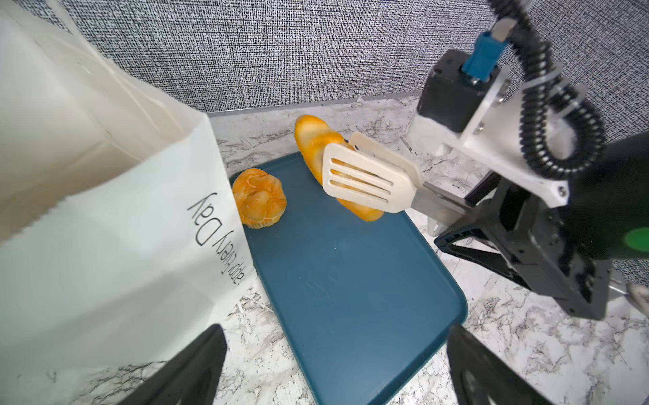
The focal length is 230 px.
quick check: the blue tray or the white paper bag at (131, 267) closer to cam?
The white paper bag sits closer.
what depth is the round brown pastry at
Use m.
Roughly 0.327 metres from the viewpoint.
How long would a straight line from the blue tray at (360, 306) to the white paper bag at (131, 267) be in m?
I get 0.286 metres.
